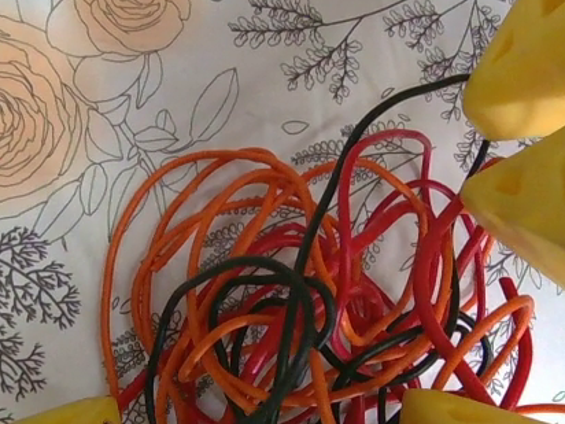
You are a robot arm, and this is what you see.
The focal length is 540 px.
The spot at (284,85) is at a depth of 0.13 m.
Along the camera's viewing axis, the spot at (329,227) is 0.12 m out.
The z-distance from the camera to the spot at (295,201) is 0.13 m.
Looking at the spot at (510,173) and the spot at (381,242), what sits nearer the lens is the spot at (510,173).
Taking depth into account, the spot at (107,143) and the spot at (329,227) are 0.05 m apart.
As far as I can tell, the spot at (514,85) is 0.11 m from the camera.
The spot at (107,143) is at a depth of 0.12 m.
